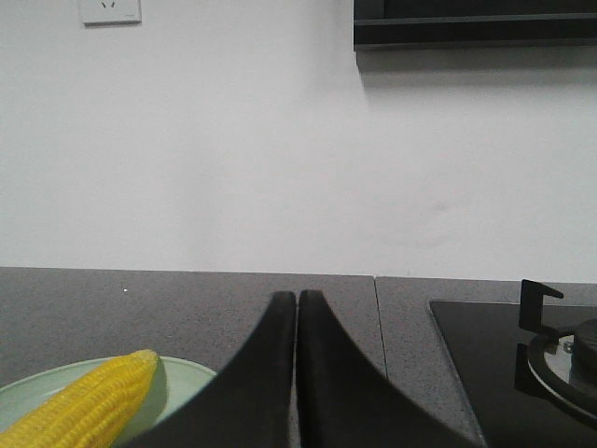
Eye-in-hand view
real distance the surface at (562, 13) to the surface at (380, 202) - 304 mm
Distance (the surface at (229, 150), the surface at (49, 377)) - 381 mm
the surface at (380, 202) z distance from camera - 642 mm
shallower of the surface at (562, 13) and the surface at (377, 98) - The surface at (562, 13)
